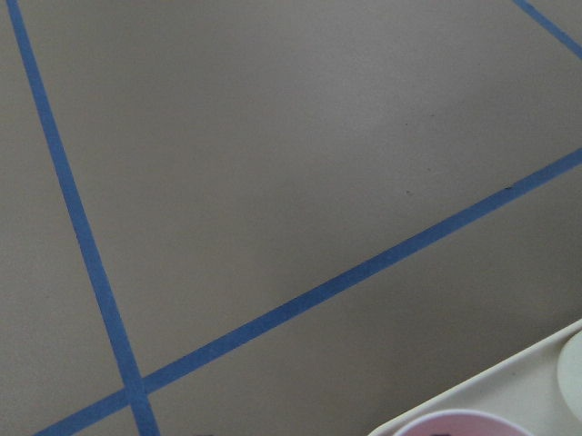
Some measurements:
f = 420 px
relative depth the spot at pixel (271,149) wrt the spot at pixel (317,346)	2.5in
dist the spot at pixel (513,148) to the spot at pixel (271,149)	6.8in
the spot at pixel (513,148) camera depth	11.8in
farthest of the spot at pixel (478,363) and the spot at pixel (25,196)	the spot at pixel (25,196)
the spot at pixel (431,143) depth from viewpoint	12.0in
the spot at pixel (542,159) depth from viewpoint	11.6in
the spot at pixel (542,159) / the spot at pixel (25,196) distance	14.3in
